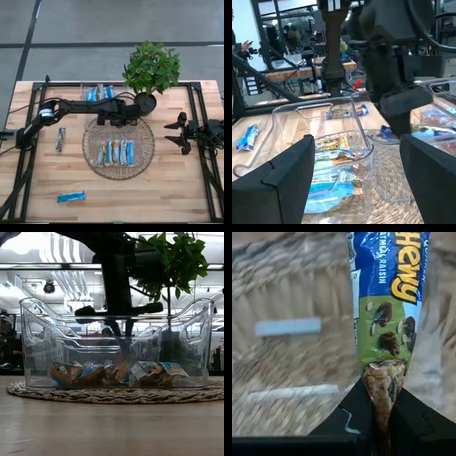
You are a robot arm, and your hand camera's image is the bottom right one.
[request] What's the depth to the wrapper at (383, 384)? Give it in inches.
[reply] The depth is 3.1 in.
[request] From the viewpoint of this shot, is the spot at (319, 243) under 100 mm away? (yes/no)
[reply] no
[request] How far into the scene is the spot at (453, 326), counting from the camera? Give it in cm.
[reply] 17.6 cm.
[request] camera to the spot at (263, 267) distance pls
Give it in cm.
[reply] Maybe 16.0 cm.
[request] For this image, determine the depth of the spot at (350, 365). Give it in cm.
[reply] 17.2 cm from the camera.
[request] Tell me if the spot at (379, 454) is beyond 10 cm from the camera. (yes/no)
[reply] no
